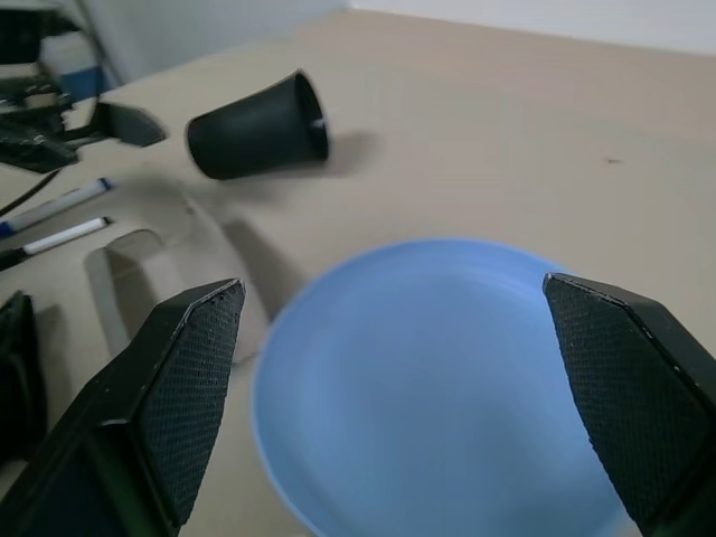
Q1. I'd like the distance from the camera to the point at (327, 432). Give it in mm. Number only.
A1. 223

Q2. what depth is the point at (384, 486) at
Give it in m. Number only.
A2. 0.200

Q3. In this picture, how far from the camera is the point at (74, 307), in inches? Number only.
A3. 13.3

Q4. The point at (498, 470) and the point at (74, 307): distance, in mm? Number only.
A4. 321

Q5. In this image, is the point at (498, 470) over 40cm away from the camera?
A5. No.

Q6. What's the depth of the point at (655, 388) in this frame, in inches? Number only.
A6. 2.6

